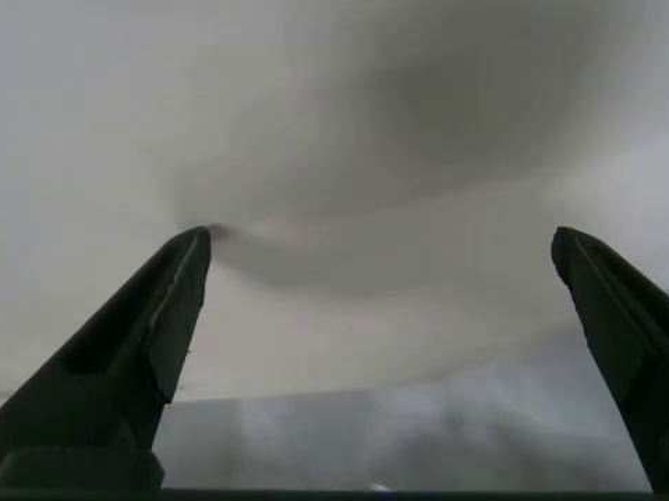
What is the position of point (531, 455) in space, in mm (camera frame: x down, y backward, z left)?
(281, -612, -270)

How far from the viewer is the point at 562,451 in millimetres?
590

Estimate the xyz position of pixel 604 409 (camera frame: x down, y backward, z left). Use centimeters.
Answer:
(20.4, -56.9, -34.6)

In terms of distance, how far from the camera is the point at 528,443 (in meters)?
0.618

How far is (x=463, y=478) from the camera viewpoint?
0.662 meters

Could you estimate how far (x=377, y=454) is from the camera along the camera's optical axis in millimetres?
757

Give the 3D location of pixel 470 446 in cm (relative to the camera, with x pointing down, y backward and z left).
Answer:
(28.9, -66.5, -20.1)

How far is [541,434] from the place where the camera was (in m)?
0.610

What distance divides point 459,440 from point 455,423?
0.079 feet

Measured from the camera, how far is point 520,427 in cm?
62.8

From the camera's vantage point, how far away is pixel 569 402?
0.597 m

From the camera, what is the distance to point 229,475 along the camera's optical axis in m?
0.859

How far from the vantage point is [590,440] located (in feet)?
1.878
